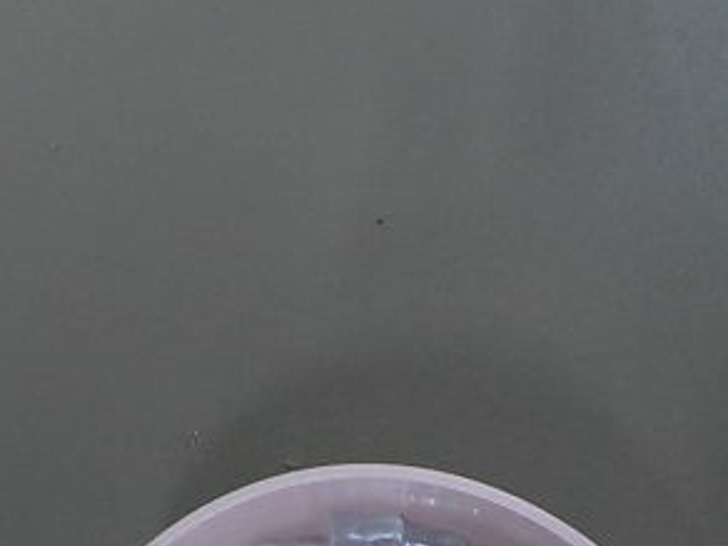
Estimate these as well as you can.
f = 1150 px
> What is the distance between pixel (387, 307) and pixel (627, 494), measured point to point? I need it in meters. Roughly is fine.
roughly 0.11 metres
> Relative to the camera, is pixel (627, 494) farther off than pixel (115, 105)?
No
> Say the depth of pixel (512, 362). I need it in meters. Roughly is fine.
It's roughly 0.42 metres from the lens.
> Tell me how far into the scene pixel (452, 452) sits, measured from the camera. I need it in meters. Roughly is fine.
It's about 0.41 metres away.
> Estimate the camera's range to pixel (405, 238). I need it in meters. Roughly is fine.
Estimated at 0.44 metres.
